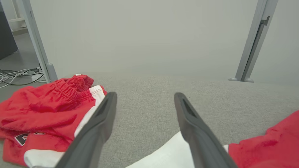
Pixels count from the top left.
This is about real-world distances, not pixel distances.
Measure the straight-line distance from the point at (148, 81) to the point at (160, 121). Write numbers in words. One hundred sixty-one millimetres.
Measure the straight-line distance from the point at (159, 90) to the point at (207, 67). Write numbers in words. Four hundred eleven millimetres.
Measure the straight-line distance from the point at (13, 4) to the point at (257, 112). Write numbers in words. Three thousand six hundred ninety-three millimetres.
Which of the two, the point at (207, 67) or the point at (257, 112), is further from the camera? The point at (207, 67).
